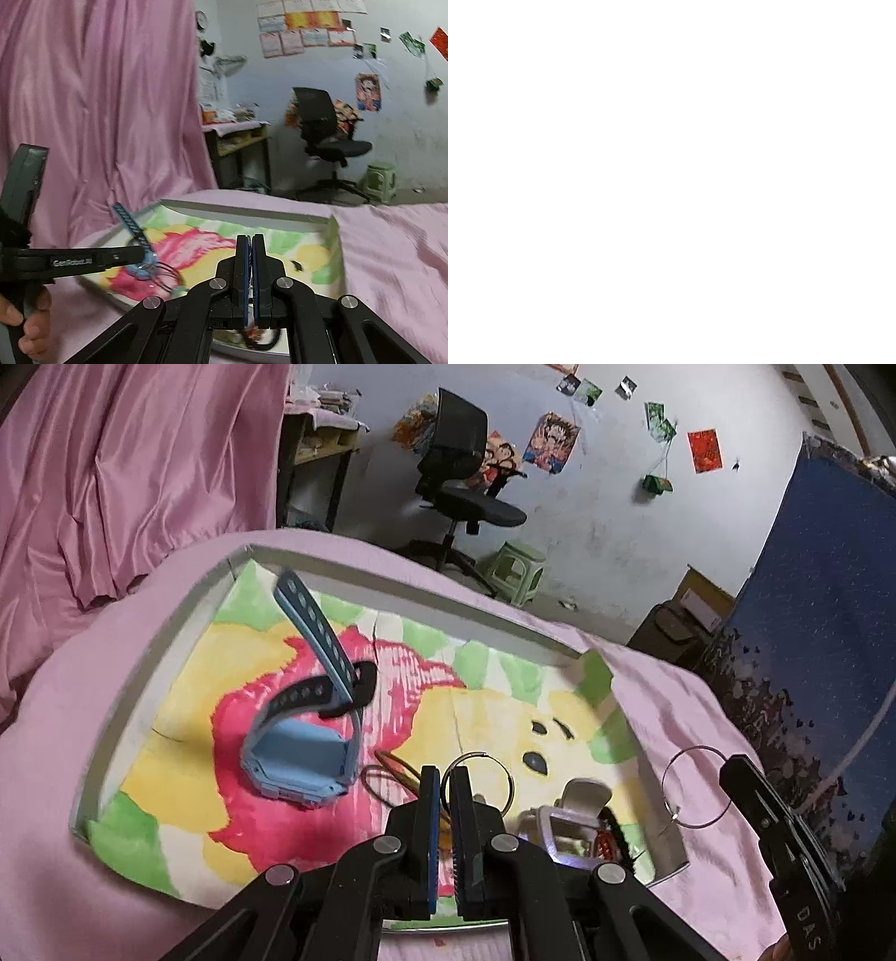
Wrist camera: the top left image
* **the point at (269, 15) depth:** 1.61 m
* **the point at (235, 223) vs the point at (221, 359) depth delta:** 0.23 m
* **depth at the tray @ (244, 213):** 0.38 m
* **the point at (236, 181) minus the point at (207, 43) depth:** 0.67 m
